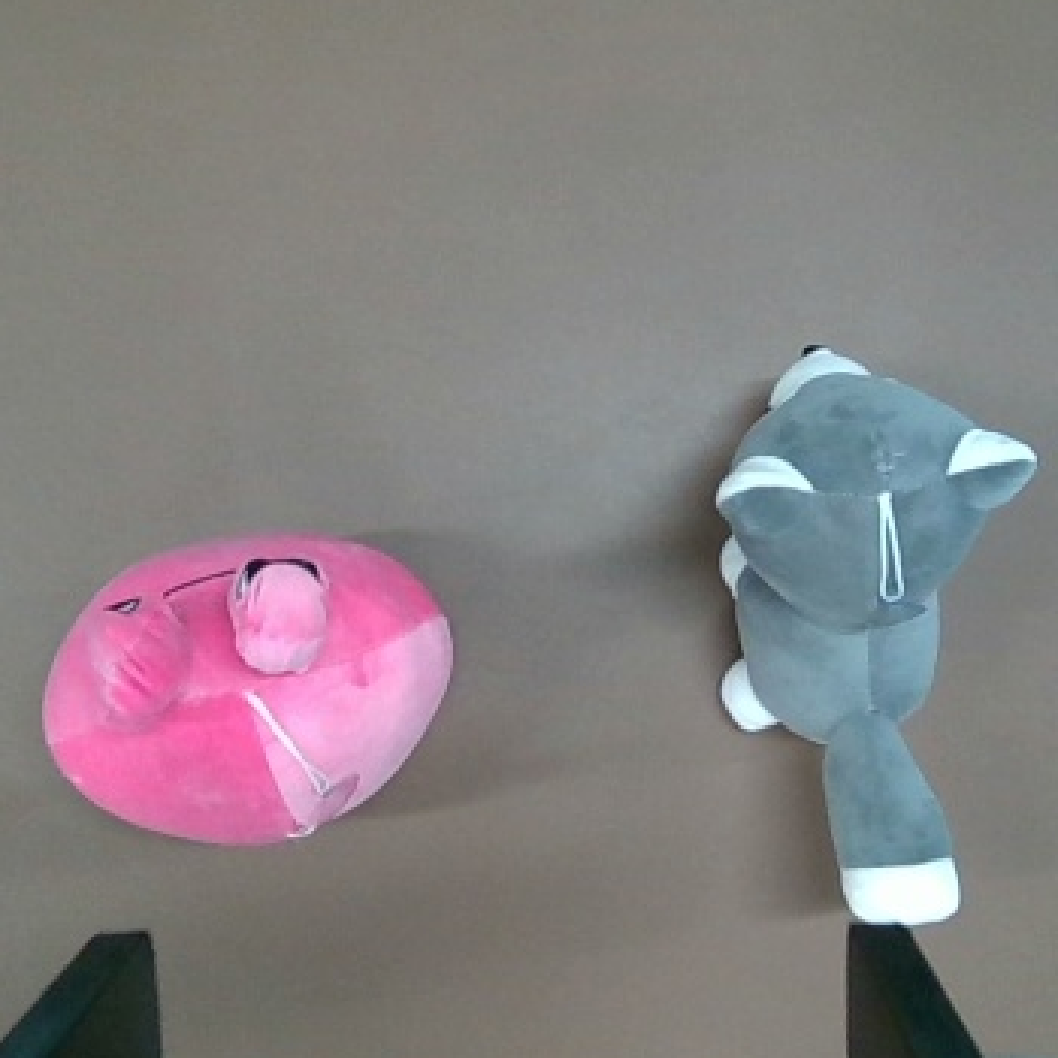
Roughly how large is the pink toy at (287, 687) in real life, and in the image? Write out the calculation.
Real span: about 17.9 cm
Edges: (46, 687), (445, 687)
Span in pixels = 445 - 46 = 399 px
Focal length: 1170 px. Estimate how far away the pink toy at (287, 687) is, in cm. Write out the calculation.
Depth = focal length * real span / span in pixels = 1170 * 17.9 / 399 = 52.5 cm
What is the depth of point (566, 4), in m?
0.657
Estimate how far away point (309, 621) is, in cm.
46.0
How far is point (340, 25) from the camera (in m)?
0.653
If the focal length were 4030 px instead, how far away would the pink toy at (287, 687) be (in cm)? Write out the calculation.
Depth = focal length * real span / span in pixels = 4030 * 17.9 / 399 = 180.8 cm
